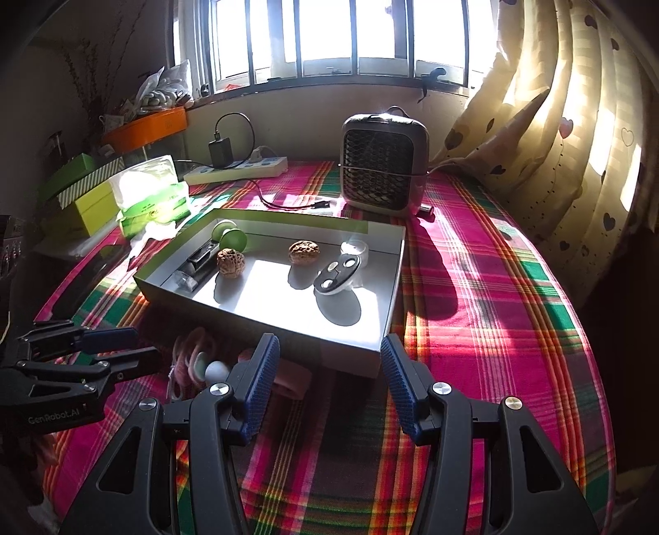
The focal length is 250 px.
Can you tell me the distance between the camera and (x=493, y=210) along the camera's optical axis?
35.9 cm

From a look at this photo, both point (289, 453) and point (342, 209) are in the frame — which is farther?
point (342, 209)

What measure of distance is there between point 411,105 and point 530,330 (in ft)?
1.803

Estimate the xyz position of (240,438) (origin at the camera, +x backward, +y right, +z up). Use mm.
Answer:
(-63, -26, -49)

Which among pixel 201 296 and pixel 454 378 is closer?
pixel 454 378

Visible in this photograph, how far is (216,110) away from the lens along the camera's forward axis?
566 mm

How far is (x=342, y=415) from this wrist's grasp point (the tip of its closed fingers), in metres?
0.054

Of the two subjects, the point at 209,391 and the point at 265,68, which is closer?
the point at 209,391

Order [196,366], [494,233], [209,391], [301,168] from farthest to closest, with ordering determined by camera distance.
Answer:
[301,168]
[494,233]
[196,366]
[209,391]

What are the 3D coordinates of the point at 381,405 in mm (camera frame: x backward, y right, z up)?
(-146, 35, -83)

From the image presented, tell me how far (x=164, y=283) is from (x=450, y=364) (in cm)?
28.8

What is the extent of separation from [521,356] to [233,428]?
0.211 metres

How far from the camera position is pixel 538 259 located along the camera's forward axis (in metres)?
0.252

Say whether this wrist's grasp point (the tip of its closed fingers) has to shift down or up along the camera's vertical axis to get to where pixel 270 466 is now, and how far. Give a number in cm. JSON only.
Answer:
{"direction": "down", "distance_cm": 7.6}

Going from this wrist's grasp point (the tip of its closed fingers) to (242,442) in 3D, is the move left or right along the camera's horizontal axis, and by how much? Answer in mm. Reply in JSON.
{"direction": "left", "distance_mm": 27}

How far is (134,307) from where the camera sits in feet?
0.722

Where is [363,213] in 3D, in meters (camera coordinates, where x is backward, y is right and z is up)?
(-0.332, 0.049, 0.085)

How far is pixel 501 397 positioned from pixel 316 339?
14.1cm

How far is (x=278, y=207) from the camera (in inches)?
14.38

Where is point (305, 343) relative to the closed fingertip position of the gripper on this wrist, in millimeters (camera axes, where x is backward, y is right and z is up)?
(-24, -15, -5)

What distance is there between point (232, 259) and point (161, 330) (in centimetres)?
9.9

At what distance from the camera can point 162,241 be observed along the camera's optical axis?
322mm

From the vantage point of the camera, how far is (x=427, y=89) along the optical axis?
44.3cm

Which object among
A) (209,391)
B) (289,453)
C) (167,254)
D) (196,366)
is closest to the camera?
(209,391)

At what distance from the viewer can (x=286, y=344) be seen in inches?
6.47

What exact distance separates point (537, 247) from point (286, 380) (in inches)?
27.06

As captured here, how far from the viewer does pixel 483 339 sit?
17.5 cm
